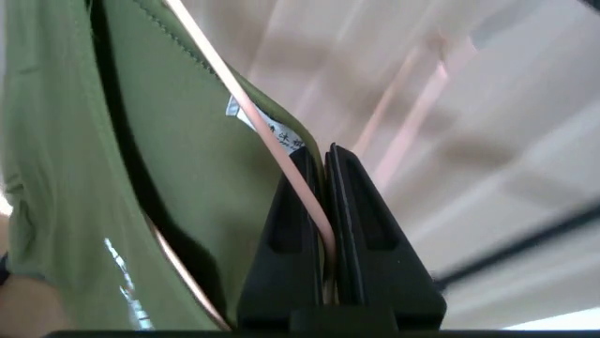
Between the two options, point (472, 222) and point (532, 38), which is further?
point (472, 222)

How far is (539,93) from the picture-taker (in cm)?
45.4

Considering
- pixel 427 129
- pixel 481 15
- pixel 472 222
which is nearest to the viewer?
pixel 481 15

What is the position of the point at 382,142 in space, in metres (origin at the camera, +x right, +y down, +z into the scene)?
(0.151, -0.048, 0.548)

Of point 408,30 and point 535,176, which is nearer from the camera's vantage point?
point 408,30

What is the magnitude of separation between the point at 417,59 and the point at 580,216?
1.923 feet

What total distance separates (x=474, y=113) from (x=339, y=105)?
8.54 inches

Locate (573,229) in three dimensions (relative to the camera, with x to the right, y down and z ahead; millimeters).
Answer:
(641, 141, 705)

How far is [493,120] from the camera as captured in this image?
49.7 cm

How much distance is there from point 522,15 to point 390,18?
0.516ft

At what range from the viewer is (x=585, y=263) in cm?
76.0

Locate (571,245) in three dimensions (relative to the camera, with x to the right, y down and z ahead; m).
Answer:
(0.670, 0.188, 0.742)

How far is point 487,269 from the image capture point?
85.7 cm

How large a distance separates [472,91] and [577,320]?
81.0 cm

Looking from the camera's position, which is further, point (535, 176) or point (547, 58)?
point (535, 176)

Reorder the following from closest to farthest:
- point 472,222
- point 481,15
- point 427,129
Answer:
point 481,15
point 427,129
point 472,222

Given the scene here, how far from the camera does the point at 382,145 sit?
0.554 m

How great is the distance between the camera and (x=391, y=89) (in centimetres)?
46.1

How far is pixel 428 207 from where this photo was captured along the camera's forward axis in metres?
0.689

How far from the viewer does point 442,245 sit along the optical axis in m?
0.827

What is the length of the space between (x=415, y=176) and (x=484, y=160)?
0.125m

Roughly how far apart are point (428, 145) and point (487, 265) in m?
0.527

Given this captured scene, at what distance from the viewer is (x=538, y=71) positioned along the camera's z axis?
1.395 feet
